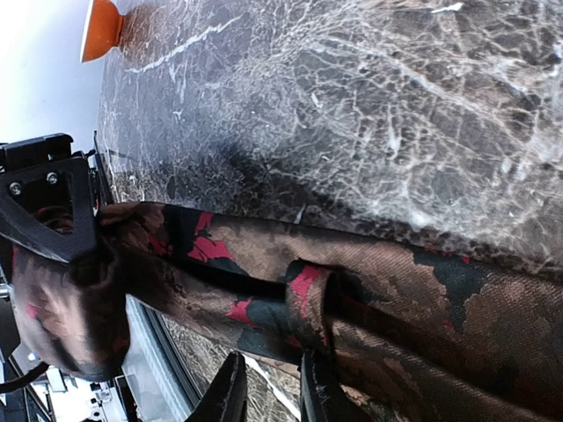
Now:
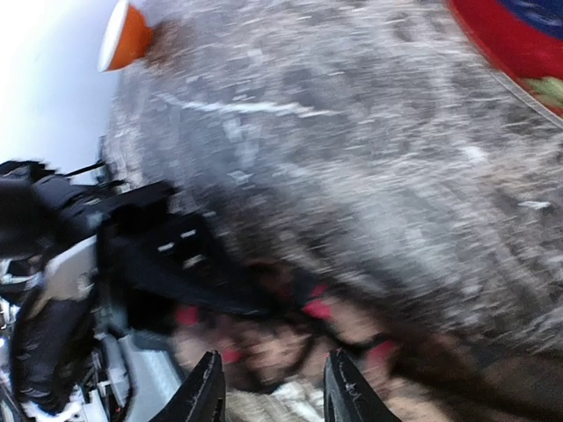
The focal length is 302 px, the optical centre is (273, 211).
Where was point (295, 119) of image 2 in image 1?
[210, 40]
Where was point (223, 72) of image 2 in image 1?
[167, 26]
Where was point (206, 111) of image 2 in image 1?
[156, 66]
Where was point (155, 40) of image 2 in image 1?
[126, 25]
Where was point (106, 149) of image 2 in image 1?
[98, 139]
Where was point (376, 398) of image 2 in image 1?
on the gripper
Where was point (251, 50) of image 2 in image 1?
out of view
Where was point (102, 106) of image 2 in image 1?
[93, 101]
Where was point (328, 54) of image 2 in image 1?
out of view
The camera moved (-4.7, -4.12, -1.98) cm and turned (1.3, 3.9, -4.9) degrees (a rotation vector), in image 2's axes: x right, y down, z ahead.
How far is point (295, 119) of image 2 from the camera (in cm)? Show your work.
Same point in image 1: (210, 40)
Lens distortion: too large to triangulate
Depth ≈ 16.1 cm
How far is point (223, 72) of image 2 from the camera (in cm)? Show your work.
Same point in image 1: (167, 26)
Lens distortion: too large to triangulate
Depth ≈ 21.7 cm
